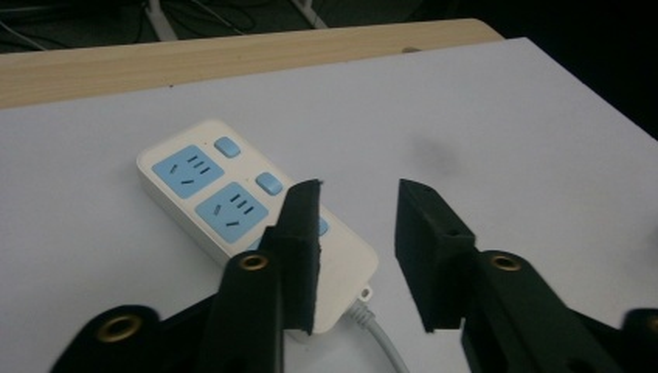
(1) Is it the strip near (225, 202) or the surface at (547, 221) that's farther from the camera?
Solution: The surface at (547, 221).
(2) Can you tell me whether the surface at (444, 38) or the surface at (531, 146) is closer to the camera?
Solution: The surface at (531, 146).
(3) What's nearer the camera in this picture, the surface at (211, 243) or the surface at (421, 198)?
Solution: The surface at (421, 198).
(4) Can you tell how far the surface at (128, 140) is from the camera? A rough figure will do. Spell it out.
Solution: Twenty-six centimetres.
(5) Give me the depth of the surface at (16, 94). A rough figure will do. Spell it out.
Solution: Twenty-eight centimetres.
